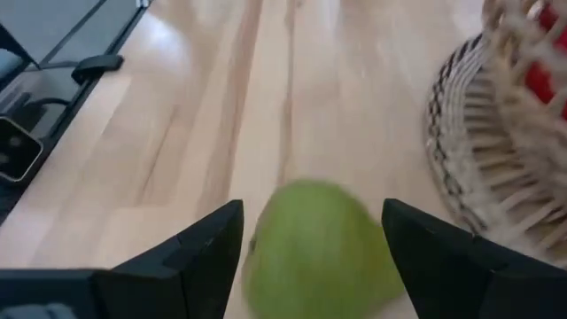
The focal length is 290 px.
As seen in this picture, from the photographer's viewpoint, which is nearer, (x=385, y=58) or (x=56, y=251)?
(x=56, y=251)

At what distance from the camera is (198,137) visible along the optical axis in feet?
0.855

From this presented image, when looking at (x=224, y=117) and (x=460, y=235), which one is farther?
(x=224, y=117)

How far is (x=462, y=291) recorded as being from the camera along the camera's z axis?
6.4cm

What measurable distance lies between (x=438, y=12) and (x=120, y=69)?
1.282 ft

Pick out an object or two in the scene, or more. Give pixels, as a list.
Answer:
- pear [319,252]

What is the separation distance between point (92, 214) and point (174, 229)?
0.072 metres

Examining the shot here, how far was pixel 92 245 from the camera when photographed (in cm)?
20.7

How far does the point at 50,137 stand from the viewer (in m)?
0.278

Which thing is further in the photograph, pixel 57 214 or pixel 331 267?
pixel 57 214

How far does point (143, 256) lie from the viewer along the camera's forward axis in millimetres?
63

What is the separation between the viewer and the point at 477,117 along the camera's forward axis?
9.34 inches

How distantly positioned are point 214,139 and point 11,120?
0.547 feet

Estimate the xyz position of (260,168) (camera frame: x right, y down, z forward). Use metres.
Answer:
(-0.019, 0.006, 0.233)

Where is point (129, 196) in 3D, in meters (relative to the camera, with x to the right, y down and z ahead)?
(-0.125, 0.028, 0.230)

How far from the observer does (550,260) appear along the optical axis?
0.166m

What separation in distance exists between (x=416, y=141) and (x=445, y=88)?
0.229 feet

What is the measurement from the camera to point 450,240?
0.229 ft
